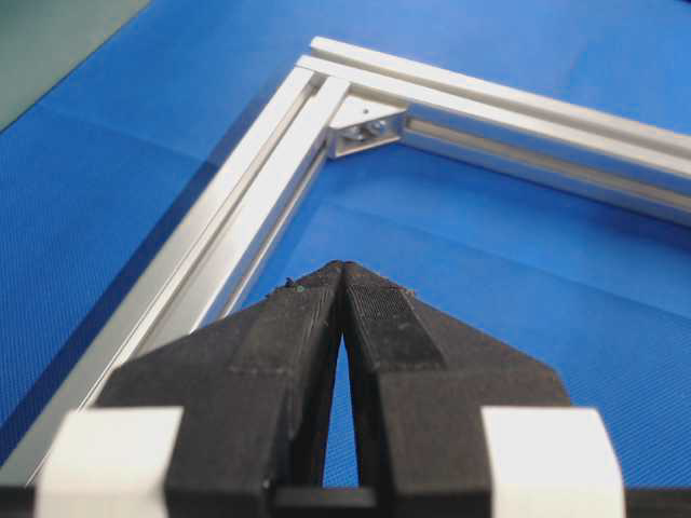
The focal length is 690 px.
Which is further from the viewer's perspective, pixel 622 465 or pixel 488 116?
pixel 488 116

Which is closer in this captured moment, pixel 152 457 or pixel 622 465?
pixel 152 457

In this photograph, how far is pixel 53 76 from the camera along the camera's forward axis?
0.365 m

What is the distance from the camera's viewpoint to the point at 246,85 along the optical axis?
370 millimetres

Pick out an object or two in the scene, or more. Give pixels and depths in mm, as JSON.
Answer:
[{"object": "corner bracket", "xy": [367, 127], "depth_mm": 330}]

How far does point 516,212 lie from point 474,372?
0.846 ft

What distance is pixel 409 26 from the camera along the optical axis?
421 millimetres

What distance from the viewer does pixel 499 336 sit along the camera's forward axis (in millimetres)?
275

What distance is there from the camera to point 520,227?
0.316 metres

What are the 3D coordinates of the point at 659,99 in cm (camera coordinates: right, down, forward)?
(18.5, -8.8, 38.8)

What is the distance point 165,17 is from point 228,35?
4.2 centimetres

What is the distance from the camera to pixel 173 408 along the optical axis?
71 mm

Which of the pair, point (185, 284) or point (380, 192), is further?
point (380, 192)

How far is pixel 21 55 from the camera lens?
37.6 cm

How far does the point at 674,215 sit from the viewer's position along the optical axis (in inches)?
12.75

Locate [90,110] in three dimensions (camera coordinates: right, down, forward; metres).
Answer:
(-0.123, -0.073, 0.348)

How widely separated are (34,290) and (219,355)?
21.6cm

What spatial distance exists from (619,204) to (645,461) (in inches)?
5.19
